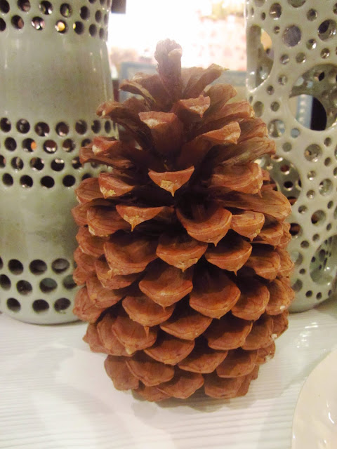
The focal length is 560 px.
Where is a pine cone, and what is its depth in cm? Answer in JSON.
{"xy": [182, 239], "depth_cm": 22.5}
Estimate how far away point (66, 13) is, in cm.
25.9
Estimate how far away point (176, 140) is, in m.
0.227
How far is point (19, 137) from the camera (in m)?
0.264
